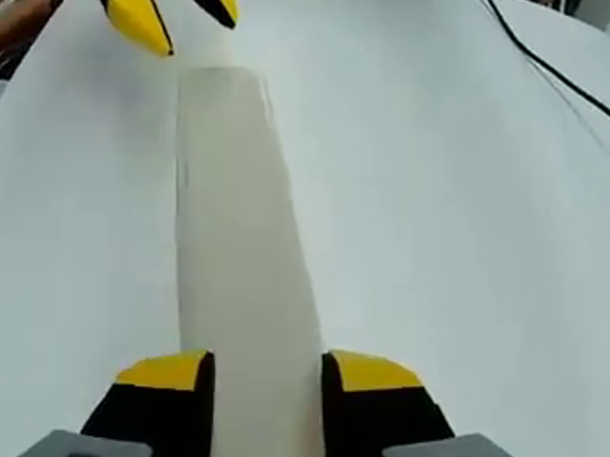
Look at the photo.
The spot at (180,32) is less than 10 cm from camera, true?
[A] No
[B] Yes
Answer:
A
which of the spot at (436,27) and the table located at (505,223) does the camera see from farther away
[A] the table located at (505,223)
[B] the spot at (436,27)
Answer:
B
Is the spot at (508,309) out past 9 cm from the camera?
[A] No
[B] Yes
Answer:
B
